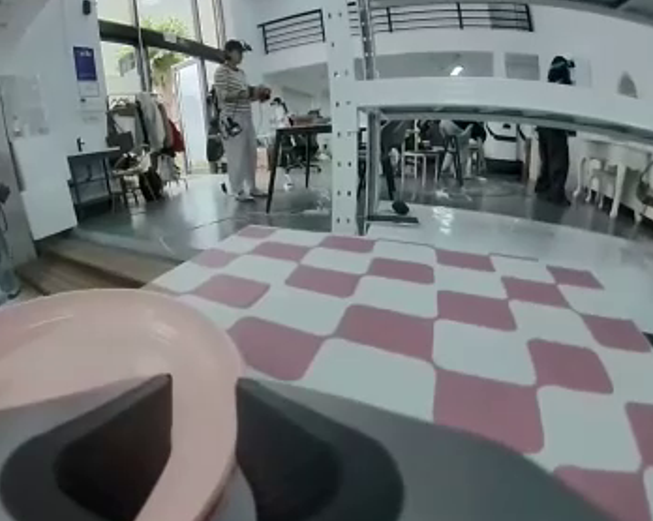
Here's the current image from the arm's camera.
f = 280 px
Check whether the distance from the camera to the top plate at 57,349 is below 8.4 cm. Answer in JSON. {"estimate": false}
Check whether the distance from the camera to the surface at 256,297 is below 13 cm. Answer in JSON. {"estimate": false}
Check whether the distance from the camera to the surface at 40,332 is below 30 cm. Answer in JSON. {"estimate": true}
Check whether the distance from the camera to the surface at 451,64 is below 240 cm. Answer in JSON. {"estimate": false}
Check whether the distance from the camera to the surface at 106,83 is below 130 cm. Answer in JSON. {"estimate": false}
